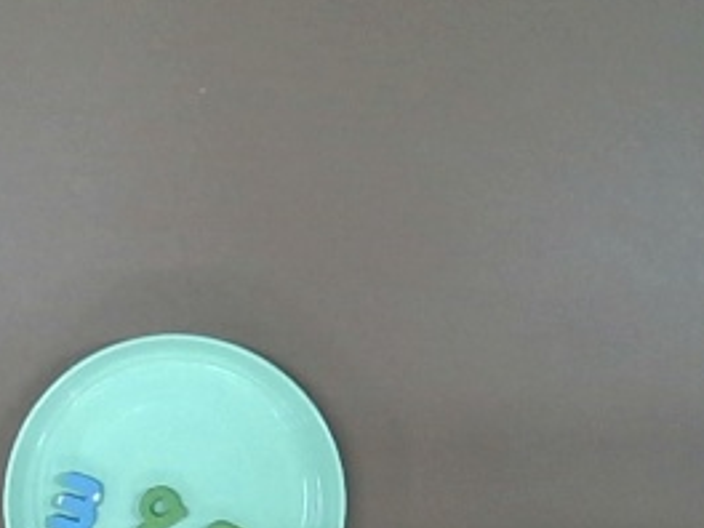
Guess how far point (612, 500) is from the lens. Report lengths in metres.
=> Around 0.652m.
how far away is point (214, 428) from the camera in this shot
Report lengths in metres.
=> Around 0.612m.
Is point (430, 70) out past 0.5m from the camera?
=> Yes.
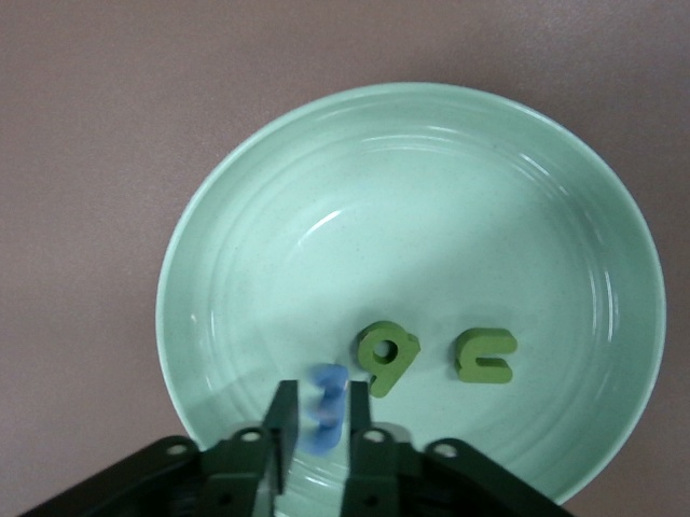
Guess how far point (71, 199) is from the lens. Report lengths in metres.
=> Around 0.185m.
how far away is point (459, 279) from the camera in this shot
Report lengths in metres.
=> Around 0.180m.
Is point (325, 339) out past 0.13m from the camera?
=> Yes.
